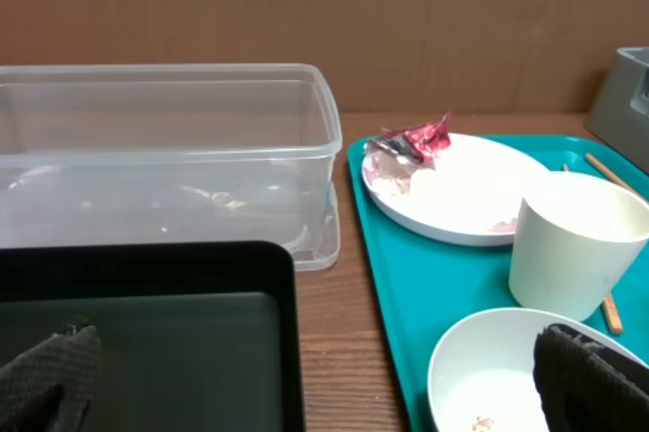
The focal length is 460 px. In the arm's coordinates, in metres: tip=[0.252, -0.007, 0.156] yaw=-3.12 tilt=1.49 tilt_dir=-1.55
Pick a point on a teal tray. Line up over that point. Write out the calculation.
Teal tray: at (438, 278)
Going straight down, the gripper lands: below the picture
Gap right in the picture ≈ 0.098 m
Gap up in the picture ≈ 0.194 m
Picture right, in the arm's axes = (cos(yaw), sin(yaw)) = (cos(-3.12), sin(-3.12)) = (-1.000, -0.022)
Picture up, in the arm's axes = (-sin(yaw), cos(yaw)) = (0.022, -1.000)
Move = gap right · picture right + gap up · picture up = 0.098 · (-1.000, -0.022) + 0.194 · (0.022, -1.000) = (-0.094, -0.196) m
New position = tip + move = (0.252, -0.007) + (-0.094, -0.196) = (0.158, -0.203) m
Length of the move = √((-0.094)² + (-0.196)²) = 0.217 m
Lined up before moving (within 0.02 m)? 0.217 ≥ 0.02, so no
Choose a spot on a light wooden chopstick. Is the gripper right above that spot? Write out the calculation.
Light wooden chopstick: at (610, 310)
Going straight down, the gripper lands: below the picture
Gap right in the picture ≈ 0.207 m
Gap up in the picture ≈ 0.157 m
Picture right, in the arm's axes = (cos(yaw), sin(yaw)) = (cos(-3.12), sin(-3.12)) = (-1.000, -0.022)
Picture up, in the arm's axes = (-sin(yaw), cos(yaw)) = (0.022, -1.000)
Move = gap right · picture right + gap up · picture up = 0.207 · (-1.000, -0.022) + 0.157 · (0.022, -1.000) = (-0.204, -0.162) m
New position = tip + move = (0.252, -0.007) + (-0.204, -0.162) = (0.048, -0.169) m
Length of the move = √((-0.204)² + (-0.162)²) = 0.260 m
Lined up (within 0.02 m)? 0.260 ≥ 0.02, so no
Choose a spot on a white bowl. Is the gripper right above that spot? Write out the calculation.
White bowl: at (482, 389)
Going straight down, the gripper lands: below the picture
Gap right in the picture ≈ 0.099 m
Gap up in the picture ≈ 0.093 m
Picture right, in the arm's axes = (cos(yaw), sin(yaw)) = (cos(-3.12), sin(-3.12)) = (-1.000, -0.022)
Picture up, in the arm's axes = (-sin(yaw), cos(yaw)) = (0.022, -1.000)
Move = gap right · picture right + gap up · picture up = 0.099 · (-1.000, -0.022) + 0.093 · (0.022, -1.000) = (-0.097, -0.095) m
New position = tip + move = (0.252, -0.007) + (-0.097, -0.095) = (0.155, -0.102) m
Length of the move = √((-0.097)² + (-0.095)²) = 0.136 m
Lined up (within 0.02 m)? 0.136 ≥ 0.02, so no
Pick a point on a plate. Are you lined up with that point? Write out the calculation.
Plate: at (457, 206)
Going straight down, the gripper lands: below the picture
Gap right in the picture ≈ 0.134 m
Gap up in the picture ≈ 0.285 m
Picture right, in the arm's axes = (cos(yaw), sin(yaw)) = (cos(-3.12), sin(-3.12)) = (-1.000, -0.022)
Picture up, in the arm's axes = (-sin(yaw), cos(yaw)) = (0.022, -1.000)
Move = gap right · picture right + gap up · picture up = 0.134 · (-1.000, -0.022) + 0.285 · (0.022, -1.000) = (-0.128, -0.288) m
New position = tip + move = (0.252, -0.007) + (-0.128, -0.288) = (0.124, -0.295) m
Length of the move = √((-0.128)² + (-0.288)²) = 0.315 m
Lined up (within 0.02 m)? 0.315 ≥ 0.02, so no
